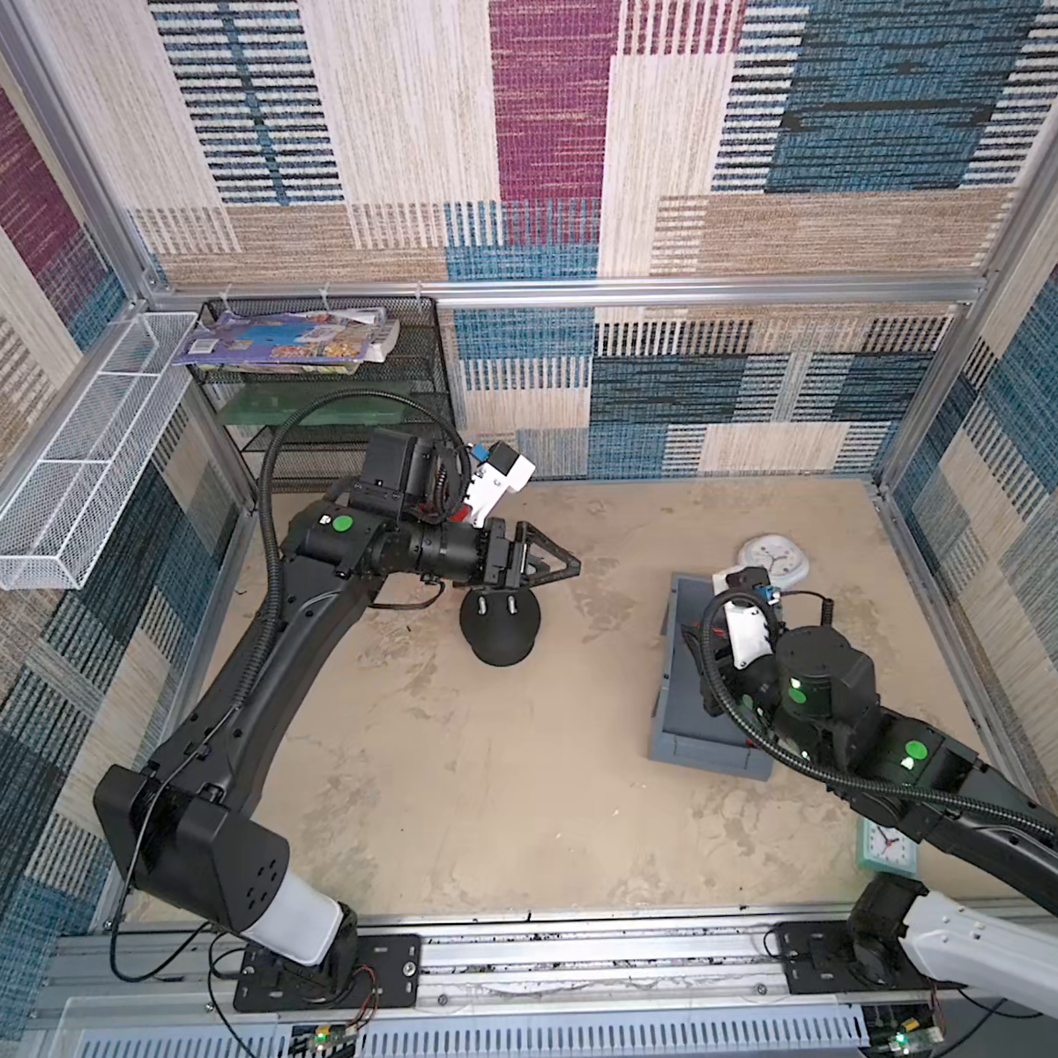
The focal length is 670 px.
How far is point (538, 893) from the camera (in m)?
0.81
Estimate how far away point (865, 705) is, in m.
0.53
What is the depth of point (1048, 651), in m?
0.89
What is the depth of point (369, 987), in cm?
73.6
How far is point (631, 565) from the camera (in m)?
1.12
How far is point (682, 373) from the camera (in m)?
1.11
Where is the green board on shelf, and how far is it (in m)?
(274, 403), 1.000 m
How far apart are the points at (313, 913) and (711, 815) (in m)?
0.49
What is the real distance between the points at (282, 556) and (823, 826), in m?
0.73
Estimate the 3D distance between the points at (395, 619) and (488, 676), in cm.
18.3
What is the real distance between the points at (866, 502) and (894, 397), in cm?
19.0
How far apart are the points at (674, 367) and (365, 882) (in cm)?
87.0
